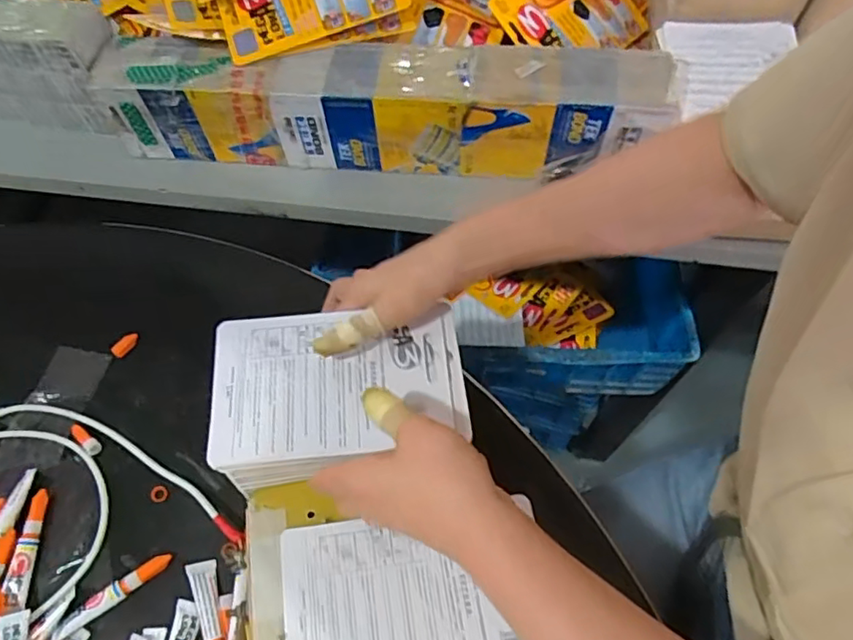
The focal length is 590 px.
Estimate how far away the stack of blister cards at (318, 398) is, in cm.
41.6
